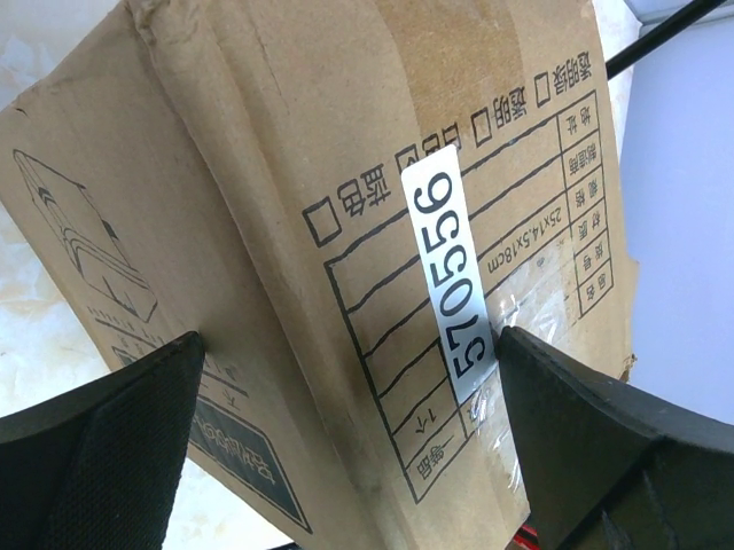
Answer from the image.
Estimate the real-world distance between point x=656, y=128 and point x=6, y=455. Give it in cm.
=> About 96.9 centimetres
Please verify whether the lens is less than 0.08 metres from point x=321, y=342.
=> No
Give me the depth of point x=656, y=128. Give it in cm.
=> About 83.0 centimetres
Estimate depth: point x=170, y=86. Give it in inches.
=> About 3.3 inches
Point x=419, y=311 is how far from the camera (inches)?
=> About 4.9 inches
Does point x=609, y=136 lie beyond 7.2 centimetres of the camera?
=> Yes
